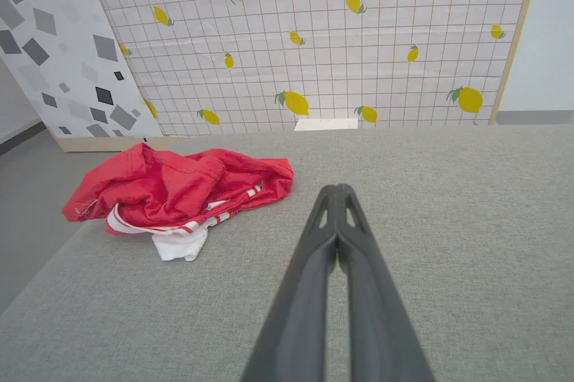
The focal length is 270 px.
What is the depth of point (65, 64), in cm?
93.4
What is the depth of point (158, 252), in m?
0.264
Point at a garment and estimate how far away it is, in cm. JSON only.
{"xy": [179, 192], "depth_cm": 26.2}
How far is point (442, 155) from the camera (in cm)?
36.2
